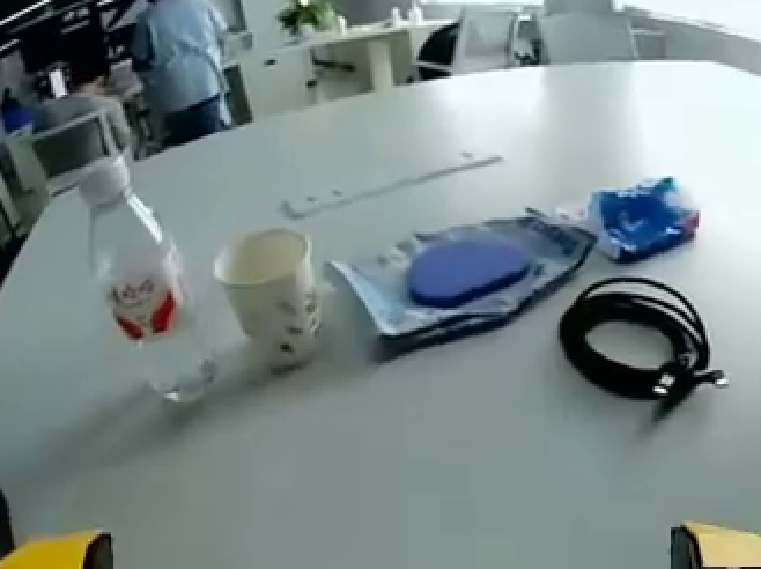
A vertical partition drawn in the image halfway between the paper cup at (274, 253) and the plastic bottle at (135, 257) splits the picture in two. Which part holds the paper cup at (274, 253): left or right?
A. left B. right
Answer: B.
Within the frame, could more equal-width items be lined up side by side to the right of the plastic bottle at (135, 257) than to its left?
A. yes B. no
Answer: A.
